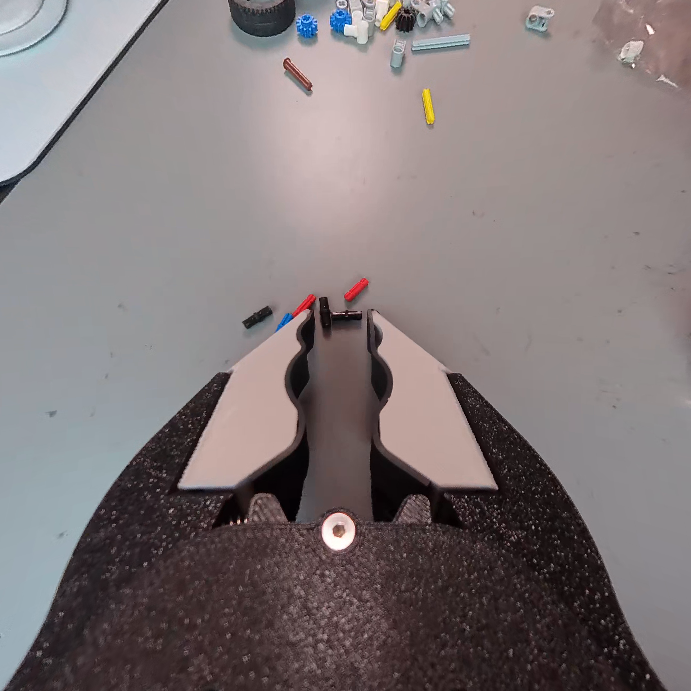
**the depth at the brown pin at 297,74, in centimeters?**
18.2 cm or so.

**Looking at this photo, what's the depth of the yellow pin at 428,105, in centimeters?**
I'd estimate 17.9 cm.

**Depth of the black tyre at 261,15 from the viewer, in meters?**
The camera is 0.182 m from the black tyre at 261,15.

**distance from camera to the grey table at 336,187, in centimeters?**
It's about 17.2 cm away.

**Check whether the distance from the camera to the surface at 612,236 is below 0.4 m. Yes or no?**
Yes.

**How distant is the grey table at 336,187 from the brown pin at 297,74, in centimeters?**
roughly 8.1 cm

